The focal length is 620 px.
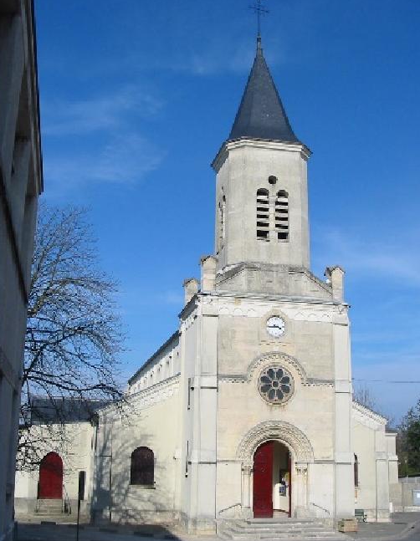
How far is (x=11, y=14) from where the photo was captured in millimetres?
8959

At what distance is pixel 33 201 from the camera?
15088 millimetres

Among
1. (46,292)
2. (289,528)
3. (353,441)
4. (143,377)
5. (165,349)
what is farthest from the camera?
(143,377)

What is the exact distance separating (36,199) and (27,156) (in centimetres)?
299

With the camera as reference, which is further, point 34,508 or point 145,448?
point 34,508

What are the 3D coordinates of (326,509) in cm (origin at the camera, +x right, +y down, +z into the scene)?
(463, 949, 2479)

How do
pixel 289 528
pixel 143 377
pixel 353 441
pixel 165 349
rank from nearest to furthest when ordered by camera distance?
pixel 289 528, pixel 353 441, pixel 165 349, pixel 143 377

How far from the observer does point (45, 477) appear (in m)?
33.4

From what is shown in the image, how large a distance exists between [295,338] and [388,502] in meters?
9.29

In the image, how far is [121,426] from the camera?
2664cm

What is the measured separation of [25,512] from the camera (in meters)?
32.4

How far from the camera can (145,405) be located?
90.1ft

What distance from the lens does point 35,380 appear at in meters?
18.3

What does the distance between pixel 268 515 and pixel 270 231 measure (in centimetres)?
1211

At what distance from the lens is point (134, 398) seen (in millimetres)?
27160

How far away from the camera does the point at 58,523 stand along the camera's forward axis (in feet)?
94.5

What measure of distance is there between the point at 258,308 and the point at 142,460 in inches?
323

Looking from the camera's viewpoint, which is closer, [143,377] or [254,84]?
[254,84]

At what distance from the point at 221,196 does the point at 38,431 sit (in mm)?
15722

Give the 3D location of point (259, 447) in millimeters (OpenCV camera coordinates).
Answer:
(2097, 7465, 26325)

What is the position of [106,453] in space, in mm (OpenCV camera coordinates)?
(-4322, 7666, 26209)

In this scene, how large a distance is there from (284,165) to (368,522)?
54.4ft

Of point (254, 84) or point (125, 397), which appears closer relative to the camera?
point (125, 397)
